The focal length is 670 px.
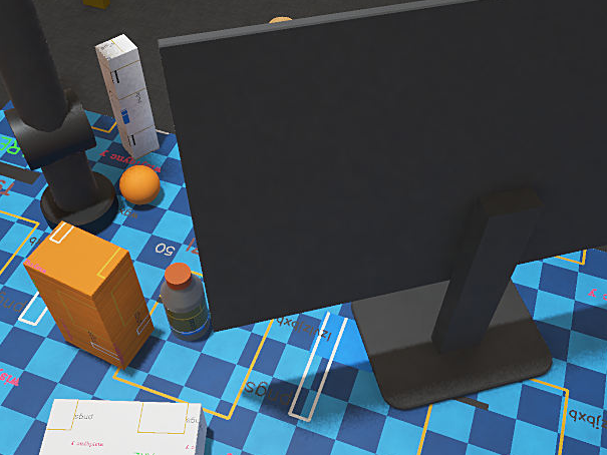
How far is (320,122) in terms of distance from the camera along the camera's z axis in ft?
1.622

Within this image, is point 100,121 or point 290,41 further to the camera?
point 100,121

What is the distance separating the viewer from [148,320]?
0.822 metres

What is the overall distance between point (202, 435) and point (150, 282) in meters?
0.239

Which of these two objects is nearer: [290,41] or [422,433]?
[290,41]

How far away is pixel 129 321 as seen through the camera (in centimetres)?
77.6

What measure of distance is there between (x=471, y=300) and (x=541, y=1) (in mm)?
356

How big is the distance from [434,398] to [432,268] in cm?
17.8

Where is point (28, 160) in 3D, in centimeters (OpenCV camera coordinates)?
(-33.0, -8.0, 80.2)

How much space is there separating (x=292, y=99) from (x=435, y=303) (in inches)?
18.61

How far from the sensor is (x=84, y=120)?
0.815 metres

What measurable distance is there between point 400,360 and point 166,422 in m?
0.288

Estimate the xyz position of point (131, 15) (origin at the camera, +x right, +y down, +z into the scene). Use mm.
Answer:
(-594, -735, 2314)

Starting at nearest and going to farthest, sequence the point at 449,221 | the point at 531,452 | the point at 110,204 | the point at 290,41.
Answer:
1. the point at 290,41
2. the point at 449,221
3. the point at 531,452
4. the point at 110,204

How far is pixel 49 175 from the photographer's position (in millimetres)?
863

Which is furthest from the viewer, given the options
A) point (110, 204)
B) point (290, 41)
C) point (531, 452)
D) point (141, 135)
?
point (141, 135)

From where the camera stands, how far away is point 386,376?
2.627 ft

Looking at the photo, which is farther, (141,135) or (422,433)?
(141,135)

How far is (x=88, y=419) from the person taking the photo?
27.85 inches

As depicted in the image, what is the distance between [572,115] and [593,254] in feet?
1.392

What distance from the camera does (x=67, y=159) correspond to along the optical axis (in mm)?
845

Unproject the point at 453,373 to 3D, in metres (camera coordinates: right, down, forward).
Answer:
(0.181, 0.176, 0.804)

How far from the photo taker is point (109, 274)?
2.281ft
